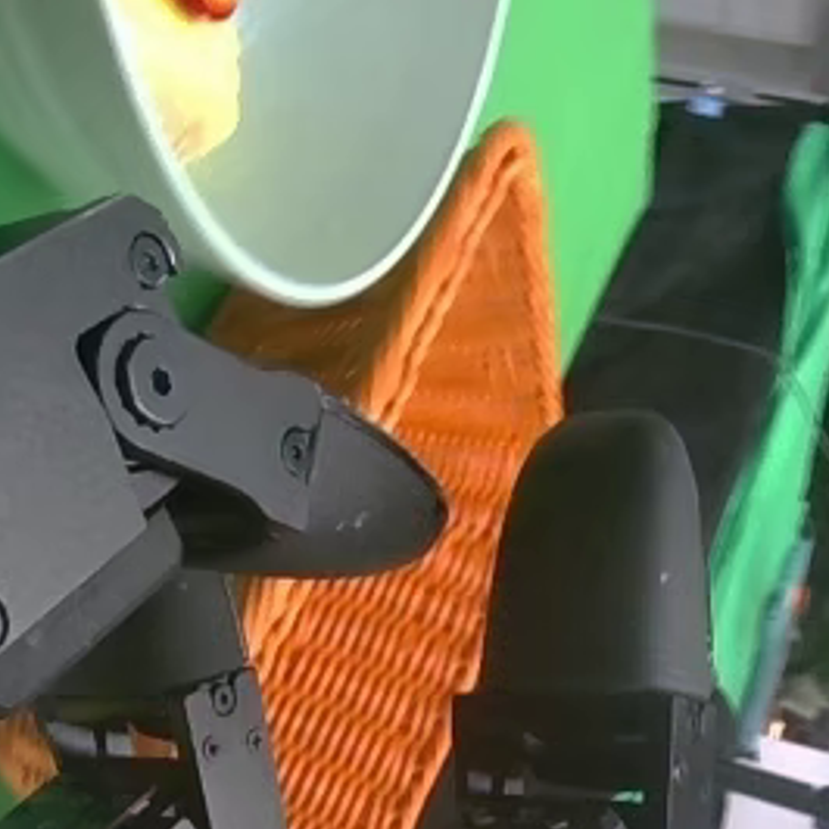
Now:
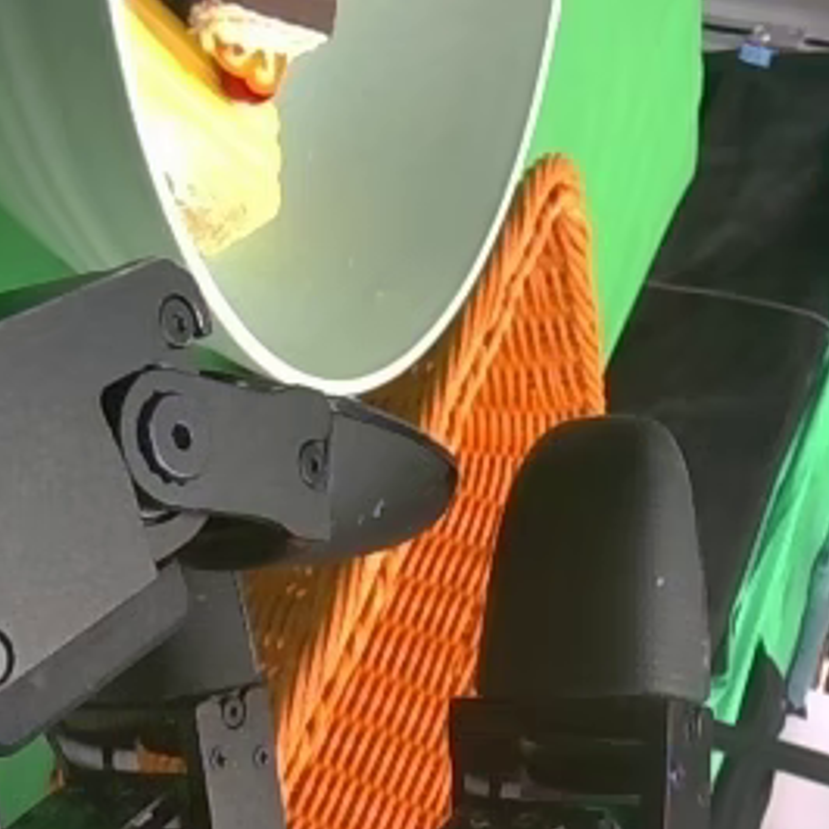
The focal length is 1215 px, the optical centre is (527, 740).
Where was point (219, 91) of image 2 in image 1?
[179, 8]
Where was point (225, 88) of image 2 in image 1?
[185, 6]
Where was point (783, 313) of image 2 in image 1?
[732, 349]
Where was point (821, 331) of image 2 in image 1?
[769, 368]
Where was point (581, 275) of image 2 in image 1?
[535, 248]
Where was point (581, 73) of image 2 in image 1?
[537, 81]
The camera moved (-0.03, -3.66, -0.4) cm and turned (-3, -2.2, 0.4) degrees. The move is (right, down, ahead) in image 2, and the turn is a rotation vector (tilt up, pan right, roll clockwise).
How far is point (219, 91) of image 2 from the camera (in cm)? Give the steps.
Match in image 1: (179, 8)
Lens distortion: too large to triangulate
Estimated depth: about 28.3 cm
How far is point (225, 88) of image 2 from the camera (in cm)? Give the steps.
Match in image 1: (185, 6)
Lens distortion: too large to triangulate
Estimated depth: about 28.4 cm
